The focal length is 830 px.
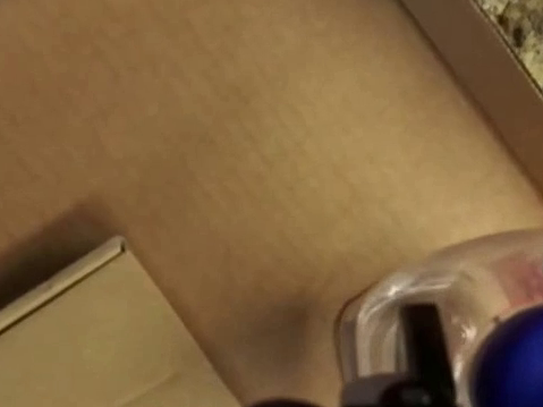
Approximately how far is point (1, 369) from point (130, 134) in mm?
96

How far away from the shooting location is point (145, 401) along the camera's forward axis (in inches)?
10.85

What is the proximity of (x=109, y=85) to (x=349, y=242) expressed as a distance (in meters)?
0.105

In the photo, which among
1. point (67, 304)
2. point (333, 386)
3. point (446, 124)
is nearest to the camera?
point (67, 304)

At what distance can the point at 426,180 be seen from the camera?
32.1 centimetres

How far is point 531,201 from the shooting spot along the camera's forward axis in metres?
0.321

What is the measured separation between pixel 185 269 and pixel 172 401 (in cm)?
5.4

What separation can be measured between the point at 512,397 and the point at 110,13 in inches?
9.28

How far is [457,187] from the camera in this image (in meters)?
0.321

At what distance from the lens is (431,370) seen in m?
0.135

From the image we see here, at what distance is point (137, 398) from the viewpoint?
0.904 ft

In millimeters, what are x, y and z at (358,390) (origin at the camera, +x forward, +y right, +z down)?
(134, 14, 31)

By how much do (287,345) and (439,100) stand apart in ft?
0.370

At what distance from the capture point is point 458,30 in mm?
309

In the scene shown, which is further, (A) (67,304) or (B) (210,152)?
(B) (210,152)

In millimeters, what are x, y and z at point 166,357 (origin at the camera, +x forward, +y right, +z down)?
(279, -34, 51)

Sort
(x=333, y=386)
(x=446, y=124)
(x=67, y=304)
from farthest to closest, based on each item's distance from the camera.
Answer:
(x=446, y=124), (x=333, y=386), (x=67, y=304)

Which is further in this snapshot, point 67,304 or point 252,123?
point 252,123

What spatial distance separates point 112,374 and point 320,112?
0.408 feet

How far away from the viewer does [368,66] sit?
1.075 ft

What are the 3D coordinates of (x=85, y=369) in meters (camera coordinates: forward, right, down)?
(0.276, -0.060, 0.054)

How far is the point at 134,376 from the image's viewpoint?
10.89 inches
